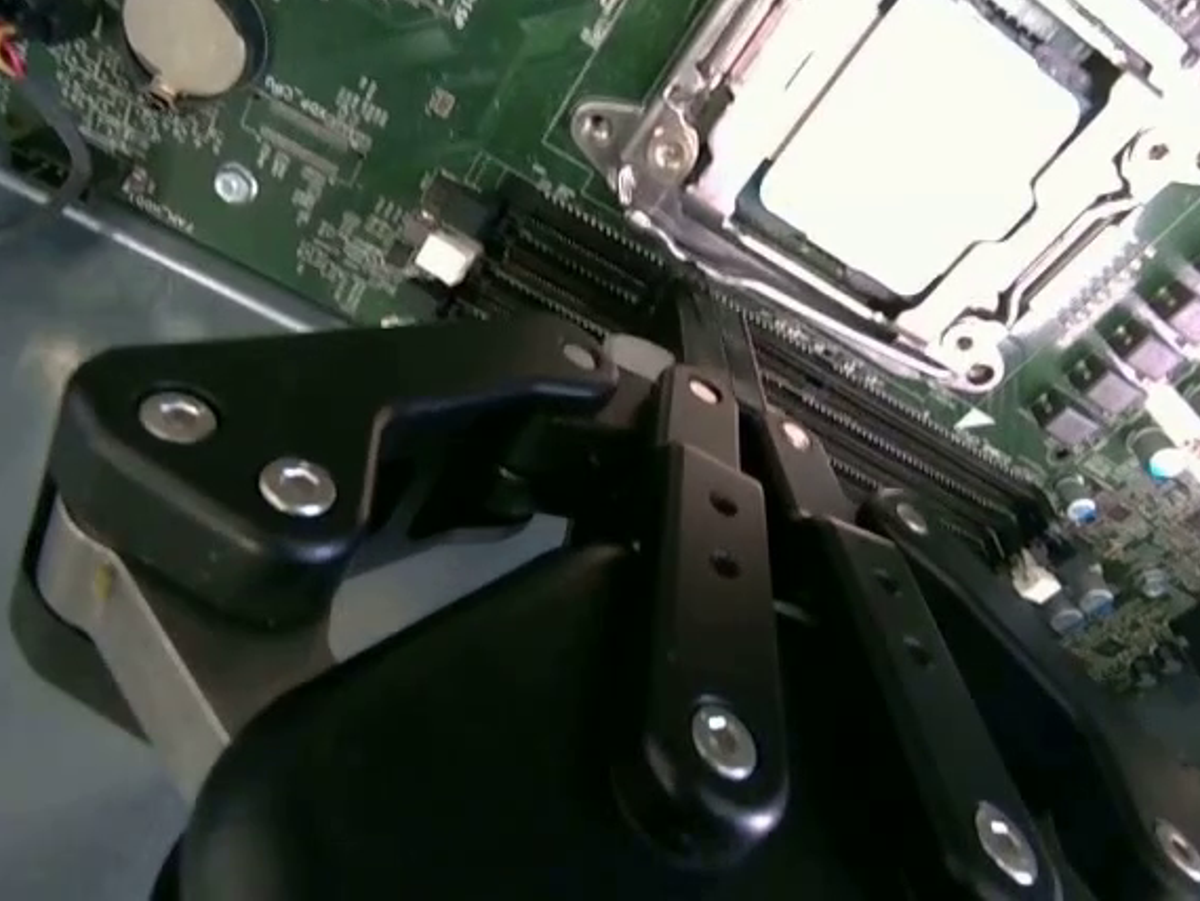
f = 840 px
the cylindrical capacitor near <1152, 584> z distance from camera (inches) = 8
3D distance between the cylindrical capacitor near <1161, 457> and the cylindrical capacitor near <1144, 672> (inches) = 3
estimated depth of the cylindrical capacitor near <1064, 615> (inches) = 8
